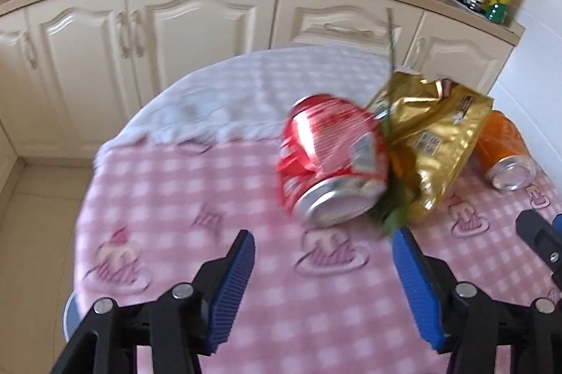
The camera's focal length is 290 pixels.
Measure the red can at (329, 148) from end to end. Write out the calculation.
Real span ≈ 10.3 cm
Edges: (322, 94), (340, 223)
Apparent span = sqrt((340 - 322)^2 + (223 - 94)^2) = 130 px
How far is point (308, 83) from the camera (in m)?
0.348
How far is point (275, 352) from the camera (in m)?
0.144
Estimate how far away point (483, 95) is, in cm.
22.1
